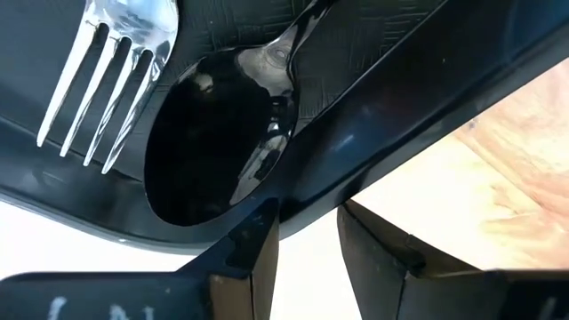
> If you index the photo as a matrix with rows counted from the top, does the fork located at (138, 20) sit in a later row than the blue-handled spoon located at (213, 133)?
no
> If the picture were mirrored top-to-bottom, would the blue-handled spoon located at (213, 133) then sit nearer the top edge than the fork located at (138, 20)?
yes
